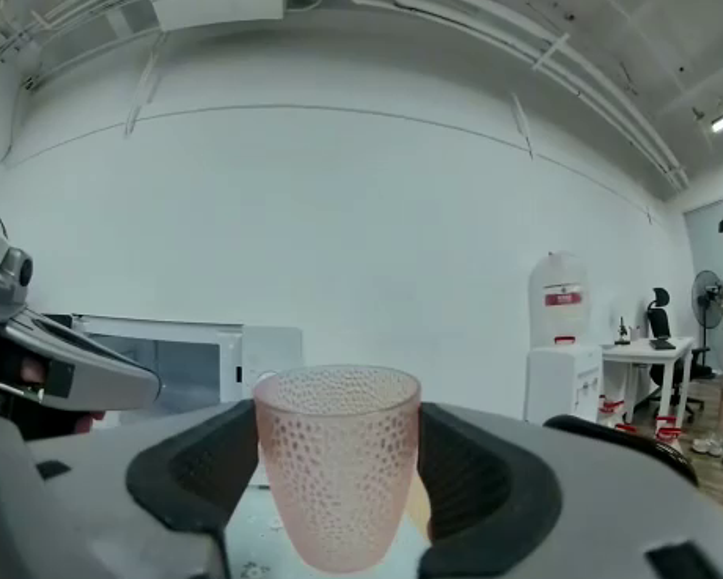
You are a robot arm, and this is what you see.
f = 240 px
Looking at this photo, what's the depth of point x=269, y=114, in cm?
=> 100.2
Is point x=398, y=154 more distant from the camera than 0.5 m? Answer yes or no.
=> yes
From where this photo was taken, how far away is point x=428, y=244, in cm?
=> 107.7
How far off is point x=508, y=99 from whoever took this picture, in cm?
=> 140.2
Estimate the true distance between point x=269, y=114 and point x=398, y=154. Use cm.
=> 70.7
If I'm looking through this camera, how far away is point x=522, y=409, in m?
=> 1.094
